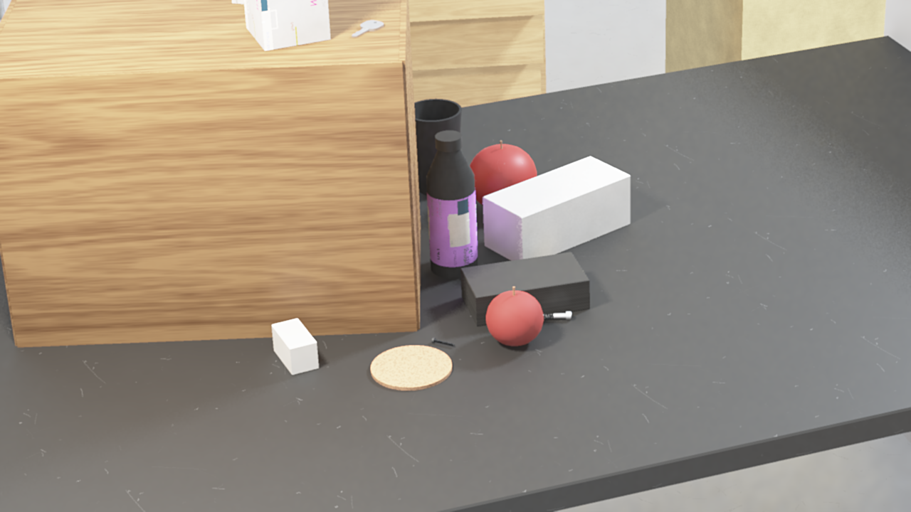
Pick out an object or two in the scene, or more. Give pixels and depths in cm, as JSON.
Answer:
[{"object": "key", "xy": [369, 28], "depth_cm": 218.8}, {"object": "block", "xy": [295, 346], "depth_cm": 217.1}]

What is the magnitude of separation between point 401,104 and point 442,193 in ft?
0.67

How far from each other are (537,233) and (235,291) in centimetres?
36.5

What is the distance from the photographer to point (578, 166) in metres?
2.46

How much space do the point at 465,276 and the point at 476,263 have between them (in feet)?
0.29

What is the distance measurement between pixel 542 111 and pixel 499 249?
1.351 ft

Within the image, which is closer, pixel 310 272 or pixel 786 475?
pixel 310 272

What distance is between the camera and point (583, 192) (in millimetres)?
2397

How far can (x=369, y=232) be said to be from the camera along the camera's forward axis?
2.20 m

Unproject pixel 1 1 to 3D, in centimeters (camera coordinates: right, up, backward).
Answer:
(-74.5, 41.7, -338.8)

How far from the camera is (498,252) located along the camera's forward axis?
2.41 m

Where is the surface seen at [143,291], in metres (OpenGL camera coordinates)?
(-0.336, -0.038, -2.229)

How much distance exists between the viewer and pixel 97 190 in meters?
2.17

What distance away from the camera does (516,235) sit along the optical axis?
2.37 meters

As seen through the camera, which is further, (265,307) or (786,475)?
(786,475)

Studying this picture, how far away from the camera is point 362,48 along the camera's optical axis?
214.7 centimetres

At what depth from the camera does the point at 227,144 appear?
7.049 feet
